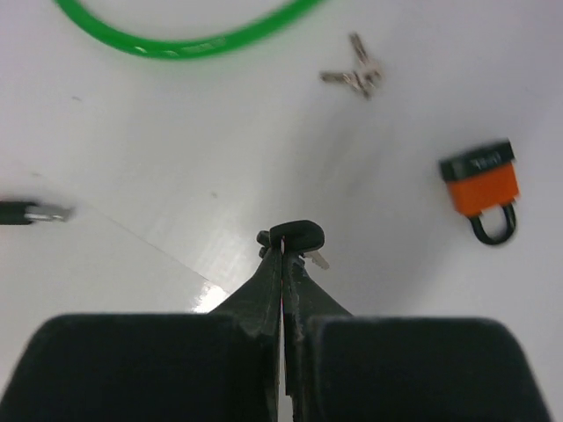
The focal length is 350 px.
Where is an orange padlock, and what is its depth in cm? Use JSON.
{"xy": [479, 176], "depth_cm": 23.0}
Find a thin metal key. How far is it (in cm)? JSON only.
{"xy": [319, 261], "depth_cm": 24.4}
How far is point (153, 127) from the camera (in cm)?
24.5
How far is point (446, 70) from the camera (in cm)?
24.8
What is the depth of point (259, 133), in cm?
24.7
